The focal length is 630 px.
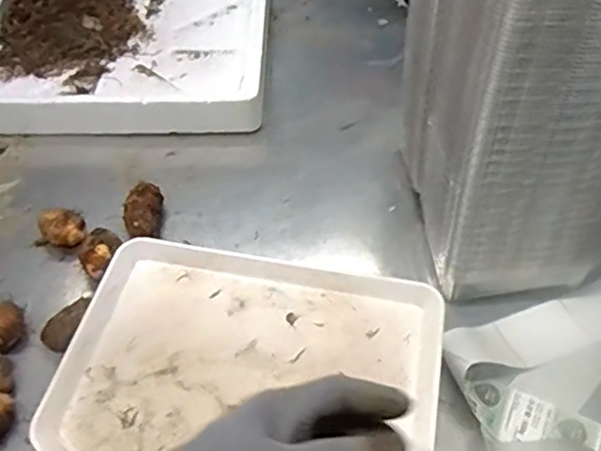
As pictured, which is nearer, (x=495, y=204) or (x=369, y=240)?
(x=495, y=204)

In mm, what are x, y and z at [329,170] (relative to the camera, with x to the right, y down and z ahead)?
(38, -72, 814)

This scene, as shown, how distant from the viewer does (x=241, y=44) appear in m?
0.973

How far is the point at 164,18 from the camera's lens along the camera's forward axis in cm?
105.1

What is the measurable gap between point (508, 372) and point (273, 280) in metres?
0.259

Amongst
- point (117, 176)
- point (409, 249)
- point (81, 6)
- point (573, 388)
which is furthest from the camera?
point (81, 6)

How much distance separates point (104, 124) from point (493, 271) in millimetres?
562

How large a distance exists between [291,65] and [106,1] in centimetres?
35.0

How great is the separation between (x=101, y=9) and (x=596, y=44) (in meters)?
0.833

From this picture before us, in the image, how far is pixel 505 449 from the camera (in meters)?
0.549

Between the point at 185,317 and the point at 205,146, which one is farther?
the point at 205,146

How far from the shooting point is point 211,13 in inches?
41.16

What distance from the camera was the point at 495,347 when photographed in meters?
0.644

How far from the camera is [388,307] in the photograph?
0.549 meters

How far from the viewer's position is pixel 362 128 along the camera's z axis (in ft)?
2.865

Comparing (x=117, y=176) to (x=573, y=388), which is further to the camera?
(x=117, y=176)

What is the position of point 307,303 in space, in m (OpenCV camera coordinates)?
(0.006, 0.068, 0.557)

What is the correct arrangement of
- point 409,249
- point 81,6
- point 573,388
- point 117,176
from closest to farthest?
point 573,388, point 409,249, point 117,176, point 81,6

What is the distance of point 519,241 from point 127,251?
0.373 meters

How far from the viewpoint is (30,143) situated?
890 millimetres

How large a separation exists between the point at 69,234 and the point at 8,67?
1.295ft

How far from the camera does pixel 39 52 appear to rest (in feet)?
3.194

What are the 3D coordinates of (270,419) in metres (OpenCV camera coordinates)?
(-0.016, 0.104, 0.344)
